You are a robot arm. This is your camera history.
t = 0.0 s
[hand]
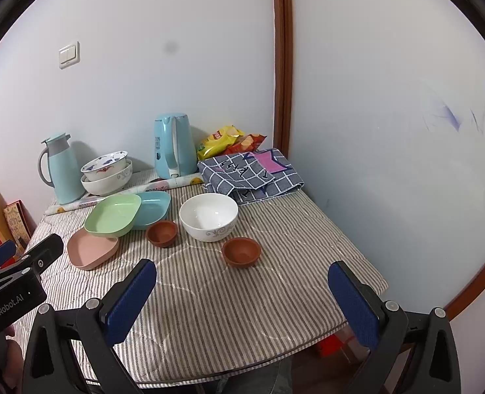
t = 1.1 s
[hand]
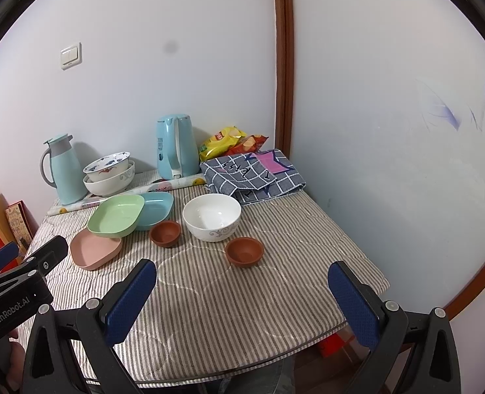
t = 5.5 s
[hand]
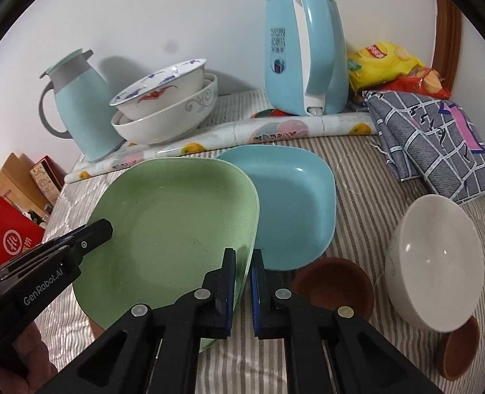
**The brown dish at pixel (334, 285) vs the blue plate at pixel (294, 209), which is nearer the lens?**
the brown dish

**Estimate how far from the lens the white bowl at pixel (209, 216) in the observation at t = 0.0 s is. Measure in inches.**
17.8 inches

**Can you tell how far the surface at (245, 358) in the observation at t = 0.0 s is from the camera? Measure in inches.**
8.7 inches

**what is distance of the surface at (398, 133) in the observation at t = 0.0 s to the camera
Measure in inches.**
13.4 inches

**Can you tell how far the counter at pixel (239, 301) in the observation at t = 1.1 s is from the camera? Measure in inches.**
12.0 inches

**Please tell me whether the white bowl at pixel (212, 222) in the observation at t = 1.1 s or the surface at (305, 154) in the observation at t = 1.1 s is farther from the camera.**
the surface at (305, 154) in the observation at t = 1.1 s

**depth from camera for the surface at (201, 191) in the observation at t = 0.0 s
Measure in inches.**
23.0 inches

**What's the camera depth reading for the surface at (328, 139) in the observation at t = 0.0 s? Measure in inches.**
23.1 inches

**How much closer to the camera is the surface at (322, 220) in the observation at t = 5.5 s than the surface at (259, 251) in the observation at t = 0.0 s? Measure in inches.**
6.9 inches

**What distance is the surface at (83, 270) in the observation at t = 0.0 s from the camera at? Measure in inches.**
12.6 inches

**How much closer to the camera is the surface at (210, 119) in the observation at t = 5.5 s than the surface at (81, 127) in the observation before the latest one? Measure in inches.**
7.9 inches

